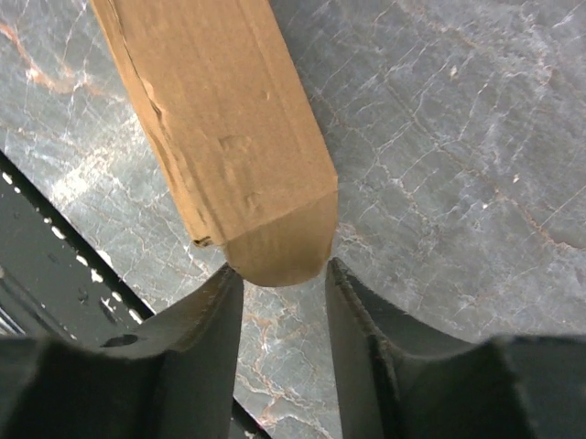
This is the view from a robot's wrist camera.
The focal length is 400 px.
The off-center distance of the cardboard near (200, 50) from the gripper centerline is 25 millimeters to the left.
Along where the gripper points, the separation between its tips and the cardboard is 33 millimeters.
